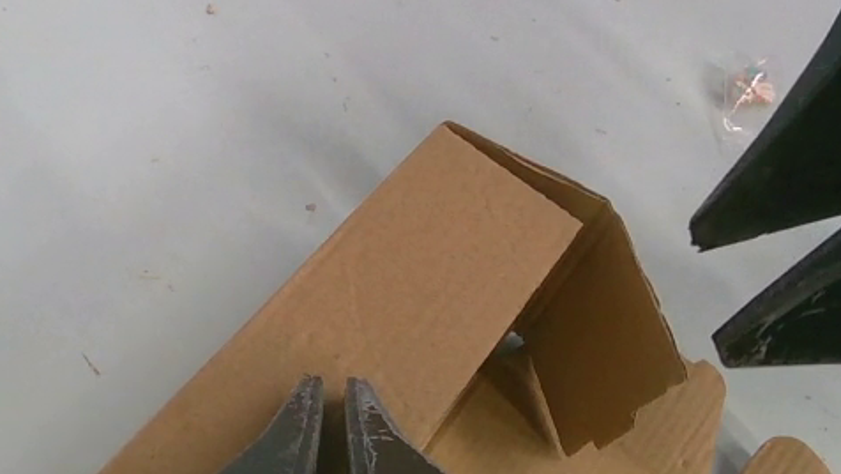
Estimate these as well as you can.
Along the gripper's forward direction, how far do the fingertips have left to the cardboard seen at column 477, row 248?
roughly 36 mm
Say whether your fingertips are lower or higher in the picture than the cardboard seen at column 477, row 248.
lower
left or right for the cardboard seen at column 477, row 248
right
